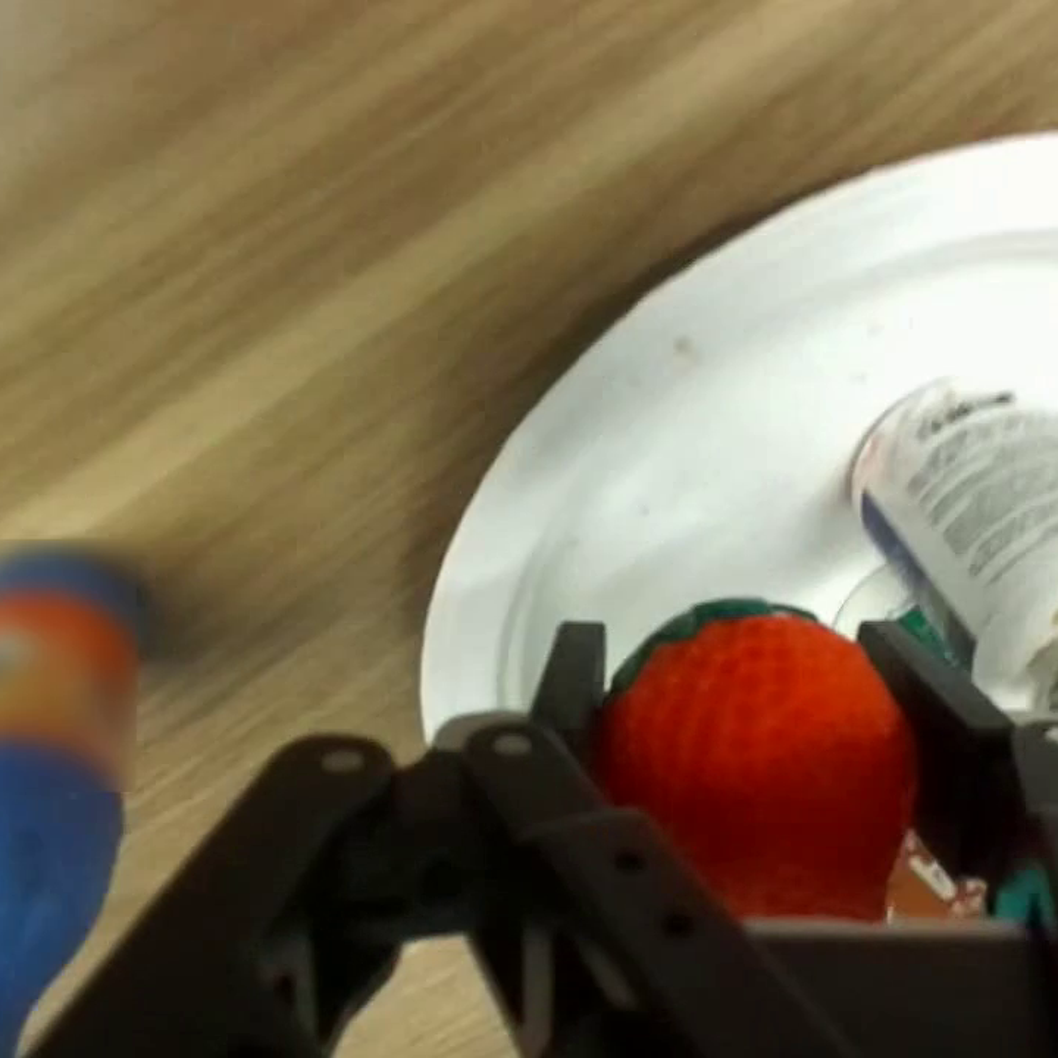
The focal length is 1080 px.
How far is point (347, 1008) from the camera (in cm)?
11.5
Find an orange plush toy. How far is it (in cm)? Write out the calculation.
Location: (757, 751)
Endpoints: (602, 718), (911, 802)
Span in pixels = √((911 − 602)² + (802 − 718)²) = 320 px
Physical span ≈ 4.4 cm
Depth = focal length × physical span ÷ span in pixels = 1080 × 4.4 ÷ 320 = 14.8 cm
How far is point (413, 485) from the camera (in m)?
0.21
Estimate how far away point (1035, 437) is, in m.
0.20
